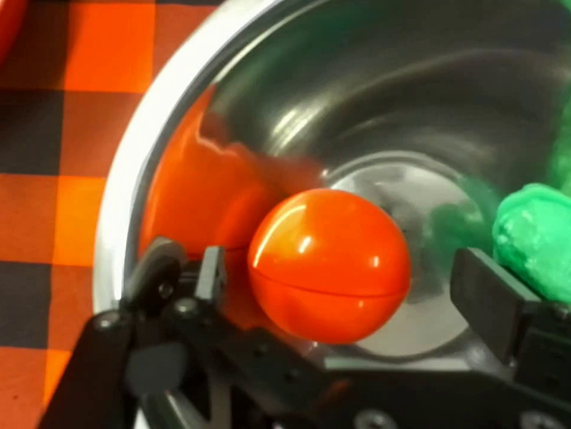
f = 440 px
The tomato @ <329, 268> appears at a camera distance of 14.8 centimetres.
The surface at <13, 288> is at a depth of 19.2 centimetres.
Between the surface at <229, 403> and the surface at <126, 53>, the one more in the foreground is the surface at <229, 403>.
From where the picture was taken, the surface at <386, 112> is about 17.5 centimetres away.
